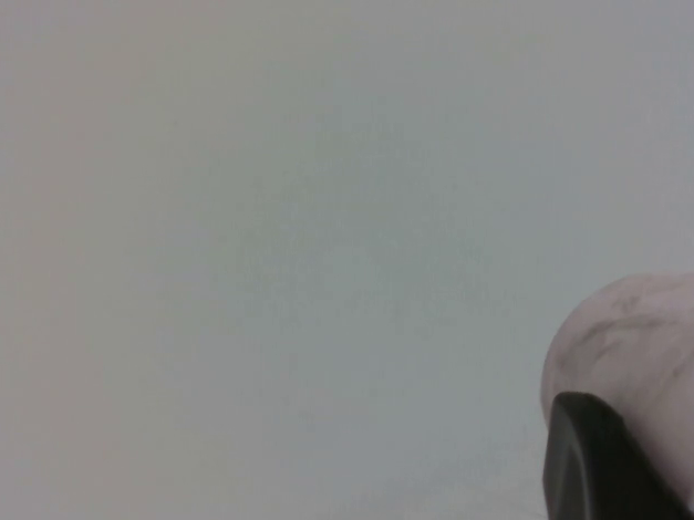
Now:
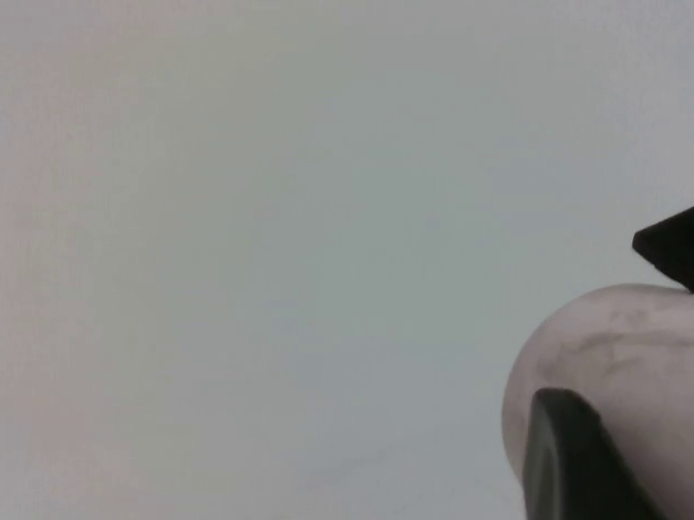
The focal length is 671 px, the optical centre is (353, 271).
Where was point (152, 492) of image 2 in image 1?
out of view
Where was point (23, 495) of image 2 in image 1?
out of view
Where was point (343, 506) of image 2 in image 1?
out of view
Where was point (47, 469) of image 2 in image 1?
out of view
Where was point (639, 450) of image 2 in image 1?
on the gripper
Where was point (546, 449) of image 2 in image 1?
on the gripper
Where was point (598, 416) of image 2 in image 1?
on the gripper
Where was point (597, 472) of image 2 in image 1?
on the gripper
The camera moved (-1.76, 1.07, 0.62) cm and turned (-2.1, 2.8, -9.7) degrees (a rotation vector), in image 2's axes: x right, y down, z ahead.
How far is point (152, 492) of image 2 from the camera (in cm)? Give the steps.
Same point in image 1: out of view, so can't triangulate
Estimated depth ≈ 32.9 cm
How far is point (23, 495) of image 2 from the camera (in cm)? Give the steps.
Same point in image 1: out of view, so can't triangulate
Estimated depth ≈ 32.8 cm
